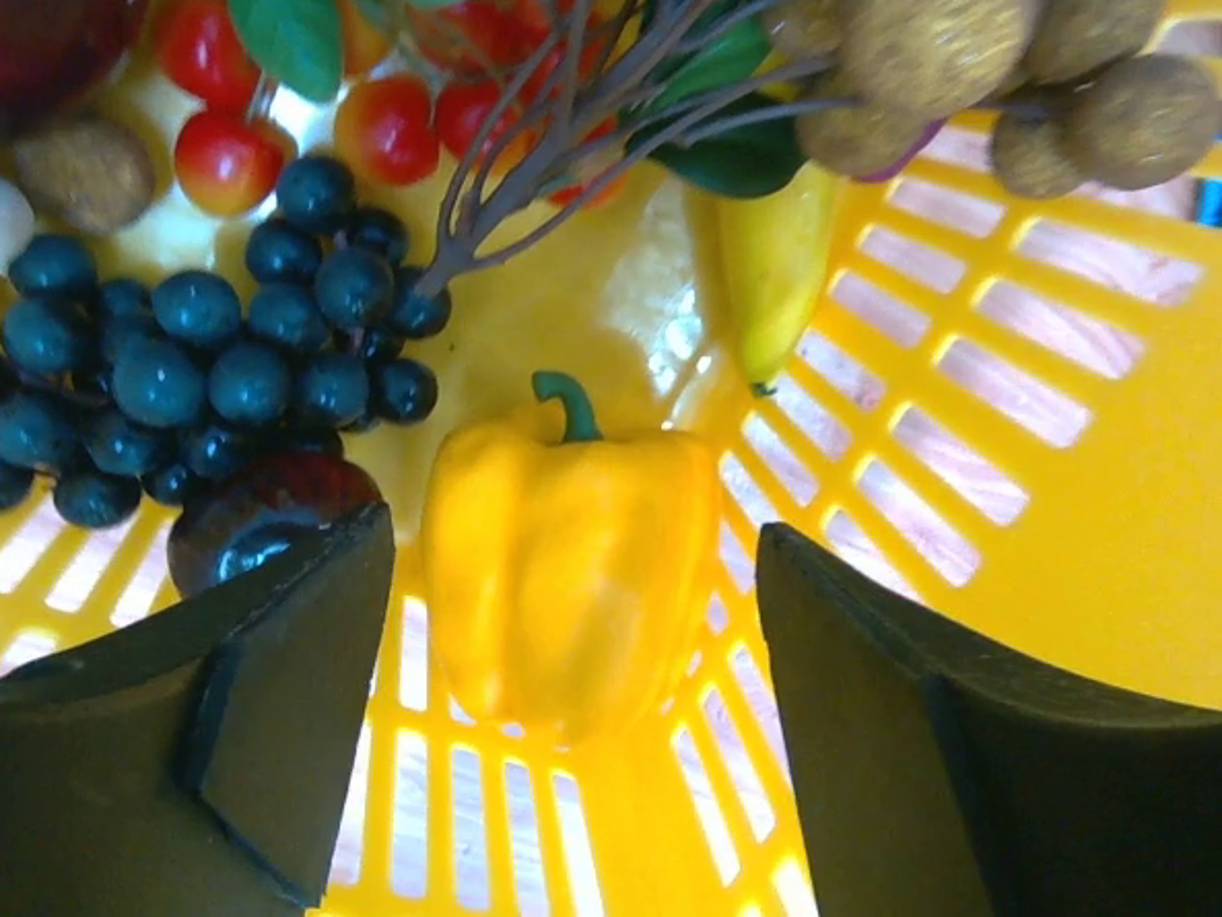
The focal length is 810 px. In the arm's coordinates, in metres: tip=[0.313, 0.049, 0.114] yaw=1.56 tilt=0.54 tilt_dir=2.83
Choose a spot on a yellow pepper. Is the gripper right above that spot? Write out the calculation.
Yellow pepper: pixel (569, 547)
Where the gripper would land: (522, 382)
Offset right in the image ≈ 0.006 m
Offset up in the image ≈ -0.025 m
Image right, in the arm's axes = (cos(yaw), sin(yaw)) = (cos(1.56), sin(1.56)) = (0.011, 1.000)
Image up, in the arm's axes = (-sin(yaw), cos(yaw)) = (-1.000, 0.011)
Move = offset right × image right + offset up × image up = 0.006 × (0.011, 1.000) + (-0.025) × (-1.000, 0.011) = (0.025, 0.006) m
New position = tip + move = (0.313, 0.049) + (0.025, 0.006) = (0.338, 0.055) m
Distance to move = √(0.025² + 0.006²) = 0.026 m
Lined up (within 0.02 m)? 0.026 ≥ 0.02, so no
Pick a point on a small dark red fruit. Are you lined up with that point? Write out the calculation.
Small dark red fruit: pixel (295, 493)
Where the gripper would land: (522, 382)
Offset right in the image ≈ -0.055 m
Offset up in the image ≈ -0.005 m
Image right, in the arm's axes = (cos(yaw), sin(yaw)) = (cos(1.56), sin(1.56)) = (0.011, 1.000)
Image up, in the arm's axes = (-sin(yaw), cos(yaw)) = (-1.000, 0.011)
Move = offset right × image right + offset up × image up = -0.055 × (0.011, 1.000) + (-0.005) × (-1.000, 0.011) = (0.004, -0.055) m
New position = tip + move = (0.313, 0.049) + (0.004, -0.055) = (0.317, -0.006) m
Distance to move = √(0.004² + (-0.055)²) = 0.055 m
Lined up (within 0.02 m)? 0.055 ≥ 0.02, so no
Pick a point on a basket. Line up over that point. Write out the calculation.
Basket: pixel (986, 427)
Where the gripper would land: (522, 382)
Offset right in the image ≈ 0.087 m
Offset up in the image ≈ 0.014 m (measured in the arm's xy plane; from this camera angle, the point appears below the landing spot)
Image right, in the arm's axes = (cos(yaw), sin(yaw)) = (cos(1.56), sin(1.56)) = (0.011, 1.000)
Image up, in the arm's axes = (-sin(yaw), cos(yaw)) = (-1.000, 0.011)
Move = offset right × image right + offset up × image up = 0.087 × (0.011, 1.000) + 0.014 × (-1.000, 0.011) = (-0.013, 0.087) m
New position = tip + move = (0.313, 0.049) + (-0.013, 0.087) = (0.300, 0.136) m
Distance to move = √((-0.013)² + 0.087²) = 0.088 m
Already lined up (within 0.02 m)? 0.088 ≥ 0.02, so no
